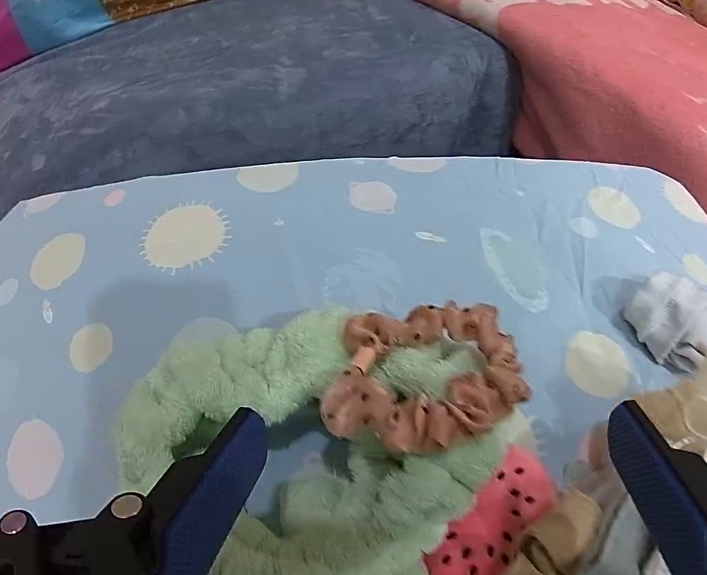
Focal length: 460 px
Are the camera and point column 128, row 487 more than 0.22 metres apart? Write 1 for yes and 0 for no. 0
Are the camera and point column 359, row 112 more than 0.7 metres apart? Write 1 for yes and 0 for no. 0
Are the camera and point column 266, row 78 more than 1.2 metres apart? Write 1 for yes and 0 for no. 0
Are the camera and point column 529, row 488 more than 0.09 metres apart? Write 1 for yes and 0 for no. 1
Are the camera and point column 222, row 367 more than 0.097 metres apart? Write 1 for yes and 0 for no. 1
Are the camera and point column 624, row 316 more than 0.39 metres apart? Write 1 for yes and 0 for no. 0
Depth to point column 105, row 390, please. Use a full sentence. The range from the camera to point column 105, row 390 is 0.234 metres.
